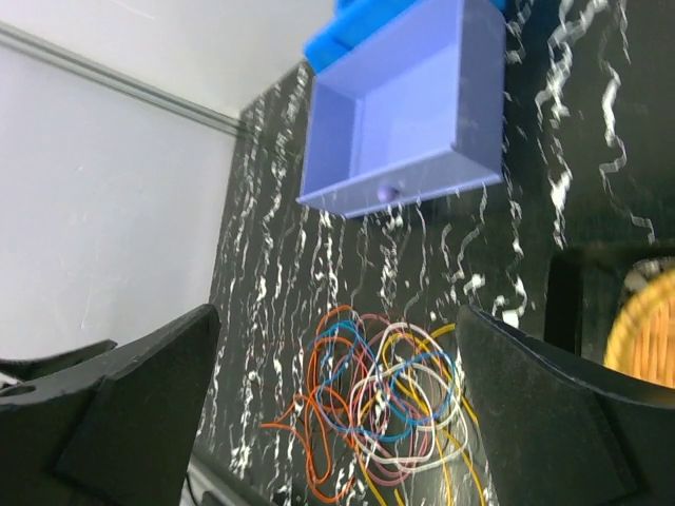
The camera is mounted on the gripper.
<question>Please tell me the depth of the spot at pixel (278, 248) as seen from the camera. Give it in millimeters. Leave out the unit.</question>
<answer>666</answer>
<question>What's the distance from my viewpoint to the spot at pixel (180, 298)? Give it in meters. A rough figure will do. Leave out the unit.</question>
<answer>0.90</answer>
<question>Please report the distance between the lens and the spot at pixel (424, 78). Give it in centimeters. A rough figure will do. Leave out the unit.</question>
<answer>46</answer>
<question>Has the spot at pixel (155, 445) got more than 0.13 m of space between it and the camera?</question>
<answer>No.</answer>
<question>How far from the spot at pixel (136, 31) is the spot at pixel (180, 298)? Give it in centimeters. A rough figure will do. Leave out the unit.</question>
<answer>52</answer>
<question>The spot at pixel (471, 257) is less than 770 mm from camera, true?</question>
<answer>Yes.</answer>
